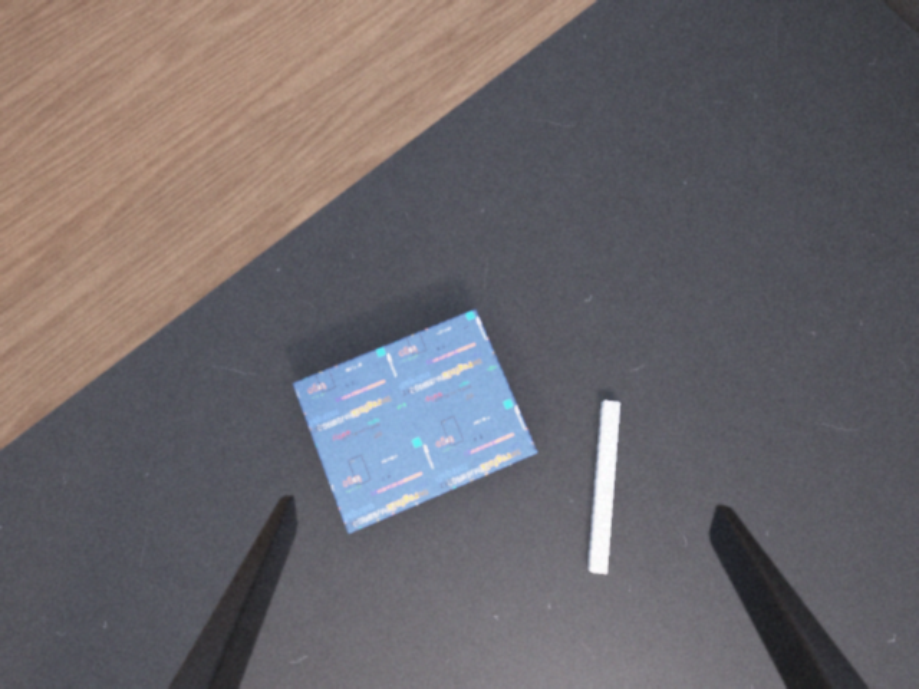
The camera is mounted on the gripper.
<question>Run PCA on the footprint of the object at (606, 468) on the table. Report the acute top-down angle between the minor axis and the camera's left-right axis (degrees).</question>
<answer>5</answer>
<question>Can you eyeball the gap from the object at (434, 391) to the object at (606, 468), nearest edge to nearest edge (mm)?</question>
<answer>43</answer>
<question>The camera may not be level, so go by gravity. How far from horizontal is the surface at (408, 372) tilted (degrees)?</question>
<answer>0</answer>
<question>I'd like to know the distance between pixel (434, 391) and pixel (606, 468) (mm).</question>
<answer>122</answer>
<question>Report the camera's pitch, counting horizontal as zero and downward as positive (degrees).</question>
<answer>80</answer>
